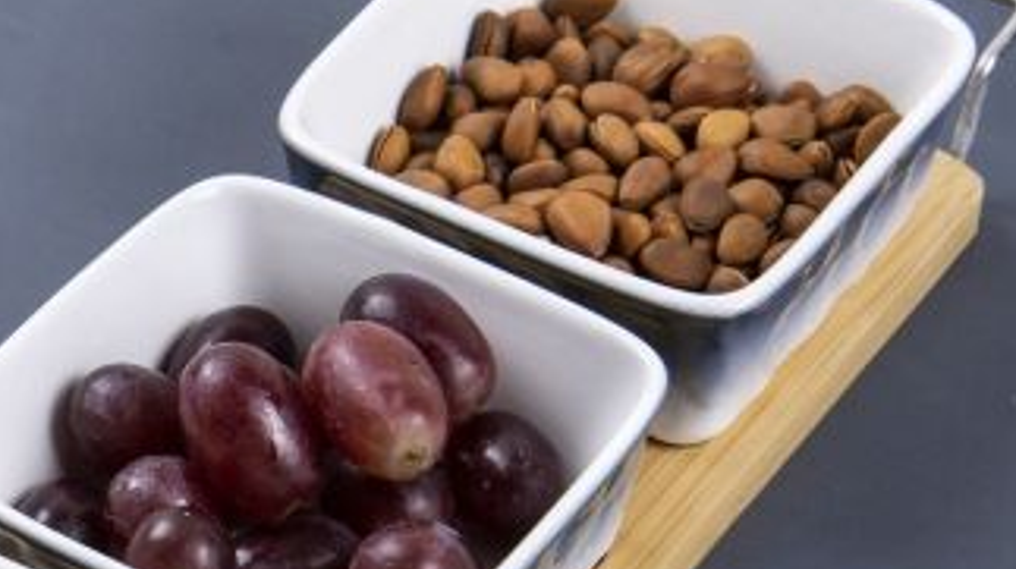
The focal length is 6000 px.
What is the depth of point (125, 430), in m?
1.291
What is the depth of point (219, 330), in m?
1.321
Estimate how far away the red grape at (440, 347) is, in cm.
129.1
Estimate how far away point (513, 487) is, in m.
1.290
